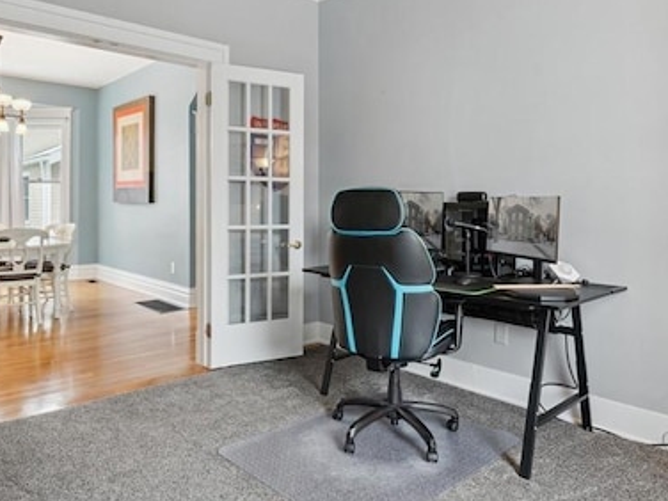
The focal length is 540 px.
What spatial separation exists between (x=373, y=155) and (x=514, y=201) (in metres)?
1.30

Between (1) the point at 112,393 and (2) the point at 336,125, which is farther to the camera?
(2) the point at 336,125

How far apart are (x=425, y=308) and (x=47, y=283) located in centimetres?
464

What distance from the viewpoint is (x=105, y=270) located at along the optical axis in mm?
7539

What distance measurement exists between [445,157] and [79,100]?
5986 mm

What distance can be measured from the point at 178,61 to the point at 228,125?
541 mm

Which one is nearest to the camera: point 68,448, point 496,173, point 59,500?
point 59,500

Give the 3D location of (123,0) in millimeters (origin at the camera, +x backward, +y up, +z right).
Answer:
(-3179, 1540, -1299)

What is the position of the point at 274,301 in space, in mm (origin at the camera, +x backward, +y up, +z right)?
(-4076, -362, -447)

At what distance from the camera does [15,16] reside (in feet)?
8.95

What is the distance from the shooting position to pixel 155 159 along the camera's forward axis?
6.44m

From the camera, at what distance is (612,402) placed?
2.84m

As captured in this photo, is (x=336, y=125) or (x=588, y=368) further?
(x=336, y=125)

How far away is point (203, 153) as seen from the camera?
12.2 ft

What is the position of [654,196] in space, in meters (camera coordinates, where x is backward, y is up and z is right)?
(-2.63, 0.27, 1.52)

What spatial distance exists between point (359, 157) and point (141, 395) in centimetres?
219

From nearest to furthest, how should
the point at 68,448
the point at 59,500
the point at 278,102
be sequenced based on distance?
the point at 59,500, the point at 68,448, the point at 278,102

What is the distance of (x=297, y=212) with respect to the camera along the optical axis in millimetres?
4050

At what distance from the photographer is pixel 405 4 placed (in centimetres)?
364

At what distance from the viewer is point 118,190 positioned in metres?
7.15

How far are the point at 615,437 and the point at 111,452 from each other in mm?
2393

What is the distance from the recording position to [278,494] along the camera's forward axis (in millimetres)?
2231

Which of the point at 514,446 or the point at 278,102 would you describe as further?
the point at 278,102
